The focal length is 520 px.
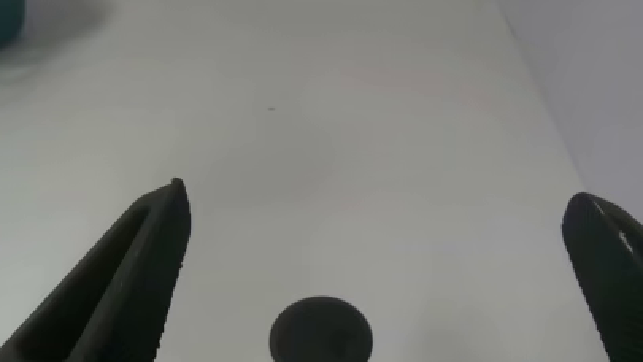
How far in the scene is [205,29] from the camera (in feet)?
1.80

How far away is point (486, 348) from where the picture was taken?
0.28 m

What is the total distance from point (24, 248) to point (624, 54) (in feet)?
1.35

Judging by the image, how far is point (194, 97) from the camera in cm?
45.7

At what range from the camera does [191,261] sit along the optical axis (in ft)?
1.07

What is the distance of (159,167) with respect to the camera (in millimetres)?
390

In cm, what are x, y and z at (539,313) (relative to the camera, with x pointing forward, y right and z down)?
(29.8, 13.0, 7.9)

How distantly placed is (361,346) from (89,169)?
24.4 cm

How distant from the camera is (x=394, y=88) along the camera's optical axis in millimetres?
473

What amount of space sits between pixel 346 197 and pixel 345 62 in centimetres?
18.3

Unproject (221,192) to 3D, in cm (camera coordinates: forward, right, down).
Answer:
(37.1, -7.1, 0.9)

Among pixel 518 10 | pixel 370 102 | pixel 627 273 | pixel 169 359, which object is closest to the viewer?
pixel 627 273

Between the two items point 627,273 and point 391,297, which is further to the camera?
point 391,297

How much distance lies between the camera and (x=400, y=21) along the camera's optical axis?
0.57 m

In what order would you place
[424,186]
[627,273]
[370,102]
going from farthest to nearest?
[370,102] > [424,186] > [627,273]

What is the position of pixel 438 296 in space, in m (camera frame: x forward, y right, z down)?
(0.307, 0.072, 0.070)

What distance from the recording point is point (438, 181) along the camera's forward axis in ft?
1.26

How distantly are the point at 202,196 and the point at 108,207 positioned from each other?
0.209 feet

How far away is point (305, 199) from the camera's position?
36.7 cm

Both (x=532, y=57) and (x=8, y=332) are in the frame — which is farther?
(x=532, y=57)

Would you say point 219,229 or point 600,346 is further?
point 219,229

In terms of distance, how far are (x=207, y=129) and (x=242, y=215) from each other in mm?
102

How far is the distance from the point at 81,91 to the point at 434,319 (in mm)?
359
